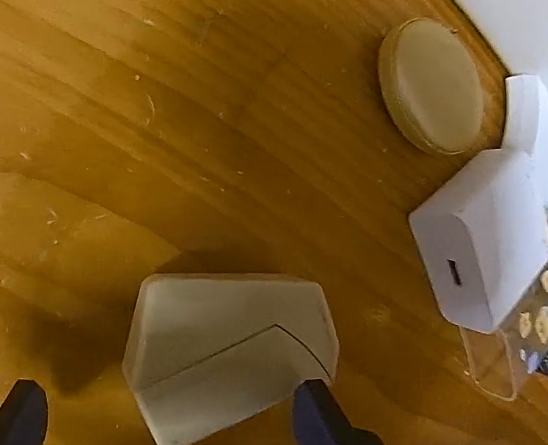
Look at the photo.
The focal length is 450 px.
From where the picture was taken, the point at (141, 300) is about 0.114 m away.
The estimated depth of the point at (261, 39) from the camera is 0.145 m.
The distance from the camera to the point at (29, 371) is 0.113 m.
